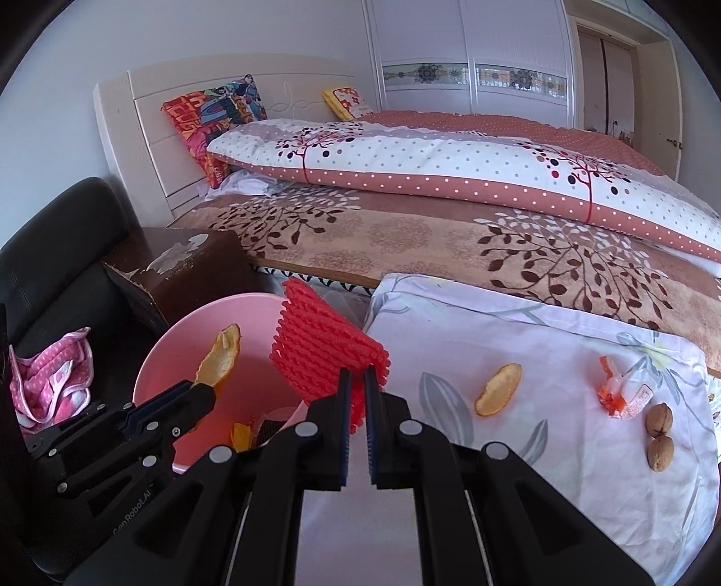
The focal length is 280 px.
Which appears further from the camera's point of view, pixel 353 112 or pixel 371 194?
pixel 353 112

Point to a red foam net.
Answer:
[325,356]

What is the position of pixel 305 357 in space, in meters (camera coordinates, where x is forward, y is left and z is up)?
(0.154, 0.030, -0.029)

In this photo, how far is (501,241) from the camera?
0.373 metres

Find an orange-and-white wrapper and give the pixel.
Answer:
[624,392]

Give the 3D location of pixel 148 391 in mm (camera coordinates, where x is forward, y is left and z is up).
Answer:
(235, 234, -96)

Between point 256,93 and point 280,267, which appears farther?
point 256,93

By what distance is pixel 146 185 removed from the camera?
2.055ft

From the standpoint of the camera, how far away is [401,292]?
0.325 metres

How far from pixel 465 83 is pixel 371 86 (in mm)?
815

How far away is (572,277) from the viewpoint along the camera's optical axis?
29.7 cm

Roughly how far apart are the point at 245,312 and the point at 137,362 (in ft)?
1.331

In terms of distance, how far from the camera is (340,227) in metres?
0.470

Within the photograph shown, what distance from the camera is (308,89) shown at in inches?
44.86

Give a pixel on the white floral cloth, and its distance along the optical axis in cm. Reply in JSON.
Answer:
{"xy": [563, 451], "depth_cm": 16.1}

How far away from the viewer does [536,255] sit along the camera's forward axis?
0.339 m

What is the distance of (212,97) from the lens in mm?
633

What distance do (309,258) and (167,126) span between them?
2.569ft

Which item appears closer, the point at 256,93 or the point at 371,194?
the point at 371,194

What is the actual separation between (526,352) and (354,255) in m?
0.276
